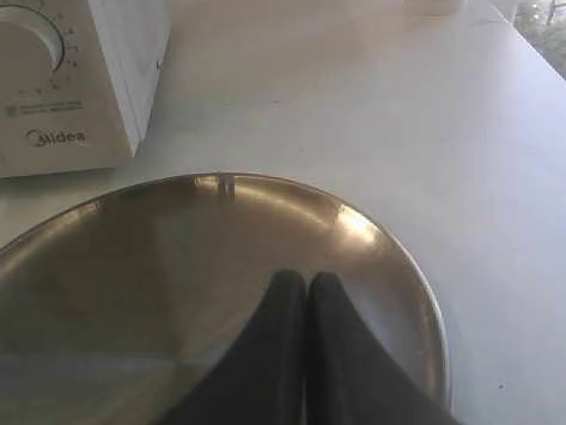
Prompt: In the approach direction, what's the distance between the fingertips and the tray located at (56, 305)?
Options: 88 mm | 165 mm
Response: 165 mm

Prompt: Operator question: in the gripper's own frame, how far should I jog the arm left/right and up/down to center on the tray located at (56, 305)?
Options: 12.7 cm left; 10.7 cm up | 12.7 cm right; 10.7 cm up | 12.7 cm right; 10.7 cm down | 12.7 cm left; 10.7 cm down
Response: 12.7 cm left; 10.7 cm down

